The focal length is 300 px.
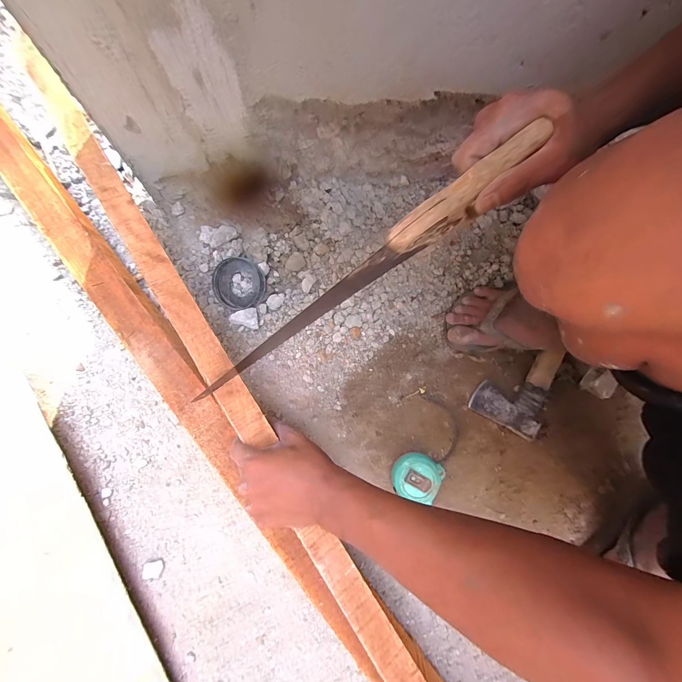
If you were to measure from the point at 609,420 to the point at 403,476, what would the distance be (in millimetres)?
384

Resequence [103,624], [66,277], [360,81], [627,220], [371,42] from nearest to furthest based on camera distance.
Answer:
[627,220] → [371,42] → [360,81] → [103,624] → [66,277]

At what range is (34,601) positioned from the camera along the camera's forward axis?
1.201ft

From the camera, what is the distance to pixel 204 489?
0.45 m

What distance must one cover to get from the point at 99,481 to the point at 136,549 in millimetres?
115

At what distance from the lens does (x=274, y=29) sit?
284mm

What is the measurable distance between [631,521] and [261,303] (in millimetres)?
624

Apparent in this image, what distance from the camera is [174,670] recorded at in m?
0.40

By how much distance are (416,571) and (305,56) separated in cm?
48.2

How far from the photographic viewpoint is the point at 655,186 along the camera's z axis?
0.11 m

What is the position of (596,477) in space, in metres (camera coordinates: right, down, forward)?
(0.400, 0.213, 0.470)

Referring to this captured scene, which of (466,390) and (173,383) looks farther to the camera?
(466,390)

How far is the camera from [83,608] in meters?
0.38

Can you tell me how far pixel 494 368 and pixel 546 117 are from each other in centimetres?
36.4

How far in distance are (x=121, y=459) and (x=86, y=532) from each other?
0.10 metres

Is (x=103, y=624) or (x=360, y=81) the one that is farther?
(x=103, y=624)

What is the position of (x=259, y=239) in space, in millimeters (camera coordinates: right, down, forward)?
(-137, -170, 506)

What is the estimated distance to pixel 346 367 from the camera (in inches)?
18.84

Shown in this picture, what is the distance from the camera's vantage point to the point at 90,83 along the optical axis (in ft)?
1.04

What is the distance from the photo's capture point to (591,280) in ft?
0.42

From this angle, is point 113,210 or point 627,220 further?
point 113,210

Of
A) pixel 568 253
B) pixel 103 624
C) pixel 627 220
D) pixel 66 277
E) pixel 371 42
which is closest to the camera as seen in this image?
pixel 627 220

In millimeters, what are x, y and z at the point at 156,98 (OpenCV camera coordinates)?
(-208, -275, 340)
